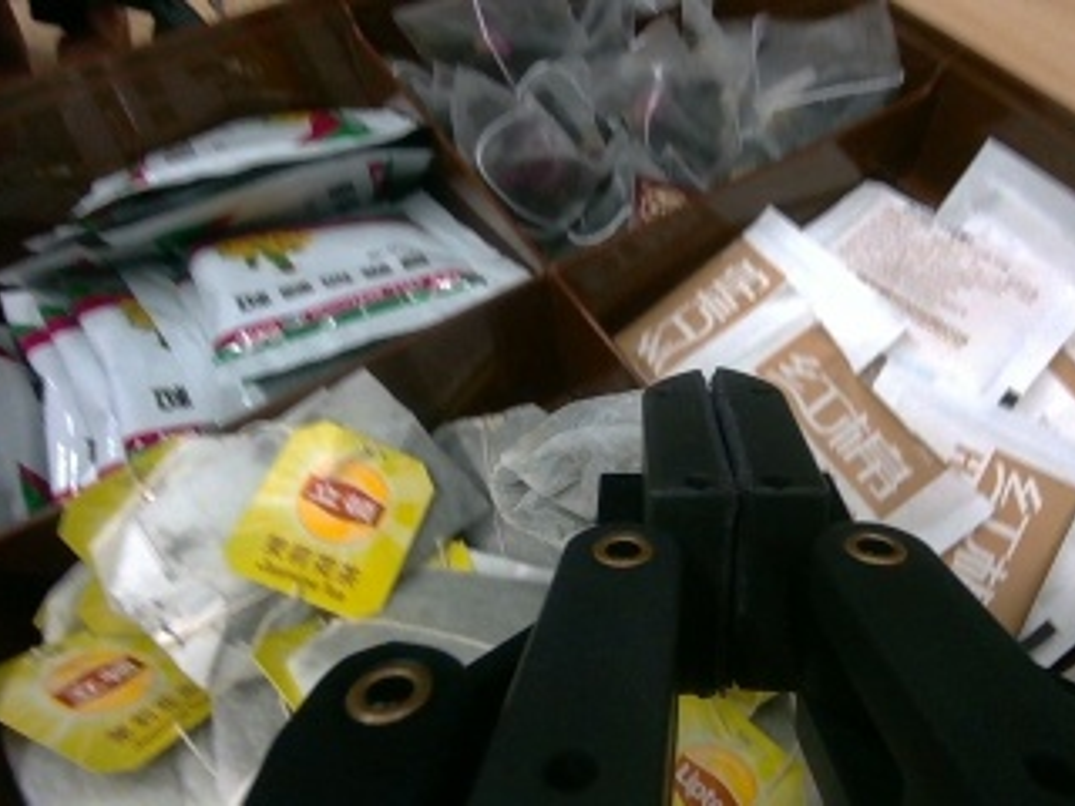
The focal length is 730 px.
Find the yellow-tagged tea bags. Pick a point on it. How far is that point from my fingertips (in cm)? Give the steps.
Where the fingertips would meet: pixel (691, 445), depth ~ 11.2 cm
Yellow-tagged tea bags: pixel (327, 512), depth ~ 13.0 cm
Ahead = object depth - fingertip depth = 13.0 - 11.2 = 1.8 cm
Right of the fingertips ~ -6.3 cm
Down from the fingertips ~ 1.3 cm
Total distance = sqrt(ahead**2 + right**2 + down**2) = sqrt(1.8**2 + (-6.3)**2 + 1.3**2) = 6.7 cm
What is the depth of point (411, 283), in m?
0.165
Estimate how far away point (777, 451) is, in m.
0.088
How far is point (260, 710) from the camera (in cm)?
11.7
